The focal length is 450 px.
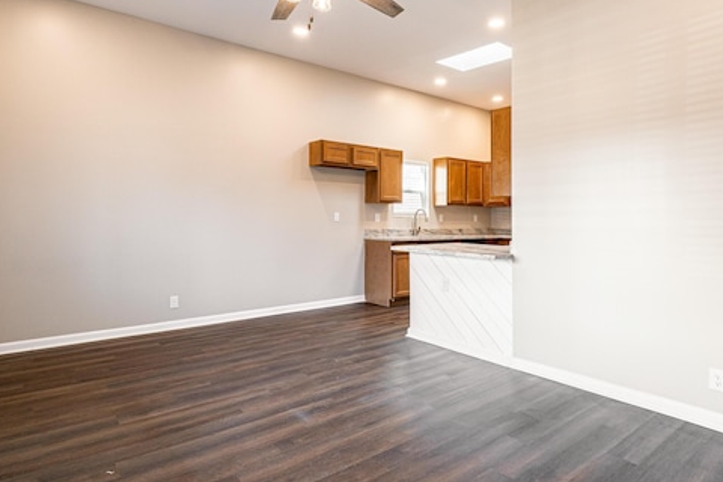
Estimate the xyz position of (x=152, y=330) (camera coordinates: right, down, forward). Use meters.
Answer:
(-2.12, 0.91, 4.81)

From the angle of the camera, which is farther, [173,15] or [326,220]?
[326,220]

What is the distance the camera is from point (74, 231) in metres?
4.42

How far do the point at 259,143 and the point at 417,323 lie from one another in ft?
9.39

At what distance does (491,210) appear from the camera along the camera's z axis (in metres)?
8.29

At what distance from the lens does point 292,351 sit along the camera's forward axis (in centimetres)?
401

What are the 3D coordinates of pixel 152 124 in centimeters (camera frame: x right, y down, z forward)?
(-213, -121, 476)

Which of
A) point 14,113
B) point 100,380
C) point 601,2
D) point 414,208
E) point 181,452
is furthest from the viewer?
point 414,208

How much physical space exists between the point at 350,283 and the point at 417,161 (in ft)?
7.34

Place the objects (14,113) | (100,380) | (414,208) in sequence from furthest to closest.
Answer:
1. (414,208)
2. (14,113)
3. (100,380)

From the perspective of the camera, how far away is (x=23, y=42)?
13.6 ft

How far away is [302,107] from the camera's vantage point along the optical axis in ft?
19.0

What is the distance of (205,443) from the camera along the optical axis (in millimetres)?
2439

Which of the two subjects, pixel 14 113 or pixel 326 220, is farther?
pixel 326 220

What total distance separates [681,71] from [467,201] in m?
4.91

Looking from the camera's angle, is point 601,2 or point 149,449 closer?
point 149,449

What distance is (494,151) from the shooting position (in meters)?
4.20

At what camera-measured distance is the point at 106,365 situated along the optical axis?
3.77 meters

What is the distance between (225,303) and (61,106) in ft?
8.13

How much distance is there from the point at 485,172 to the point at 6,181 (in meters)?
6.30

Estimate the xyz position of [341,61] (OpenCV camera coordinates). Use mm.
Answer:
(-245, -2301, 5673)

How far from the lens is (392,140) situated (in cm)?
663

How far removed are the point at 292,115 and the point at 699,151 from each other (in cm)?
447
